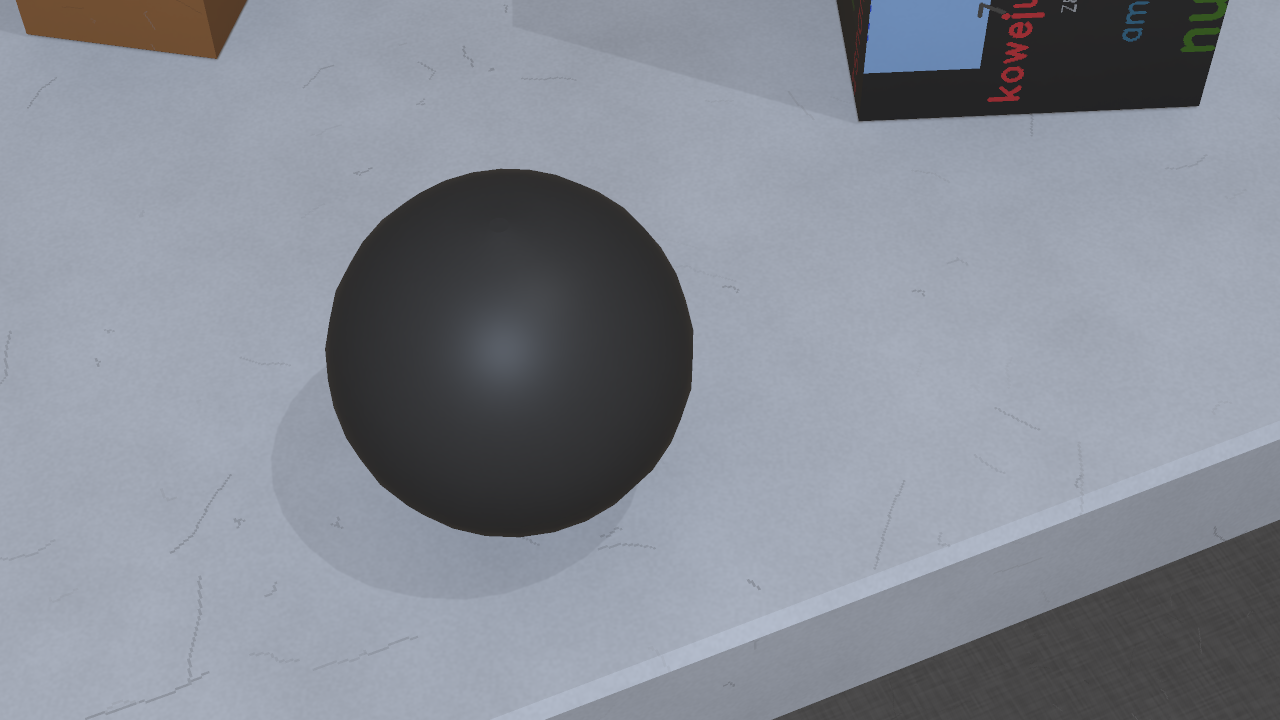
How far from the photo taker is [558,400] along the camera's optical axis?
25.6 cm

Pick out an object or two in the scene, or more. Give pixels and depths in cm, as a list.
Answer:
- ball (509, 353): 25.4 cm

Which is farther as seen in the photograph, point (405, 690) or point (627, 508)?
point (627, 508)

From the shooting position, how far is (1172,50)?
34.0cm

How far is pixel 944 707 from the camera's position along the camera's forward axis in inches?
52.21

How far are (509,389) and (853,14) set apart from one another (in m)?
0.13

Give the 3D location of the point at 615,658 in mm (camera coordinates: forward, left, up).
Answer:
(278, 4, -43)

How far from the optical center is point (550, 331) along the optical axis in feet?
0.84

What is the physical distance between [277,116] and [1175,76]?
0.529ft

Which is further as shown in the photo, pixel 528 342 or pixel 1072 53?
pixel 1072 53

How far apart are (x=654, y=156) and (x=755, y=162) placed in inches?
0.71

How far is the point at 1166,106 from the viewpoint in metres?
0.35

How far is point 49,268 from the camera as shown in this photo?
32.9 centimetres

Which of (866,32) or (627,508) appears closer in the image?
(627,508)

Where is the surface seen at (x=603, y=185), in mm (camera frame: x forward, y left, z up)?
(340, 6, 31)

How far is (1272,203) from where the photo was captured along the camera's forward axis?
1.101 ft

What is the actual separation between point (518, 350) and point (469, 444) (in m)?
0.01

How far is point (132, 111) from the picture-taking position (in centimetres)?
35.4
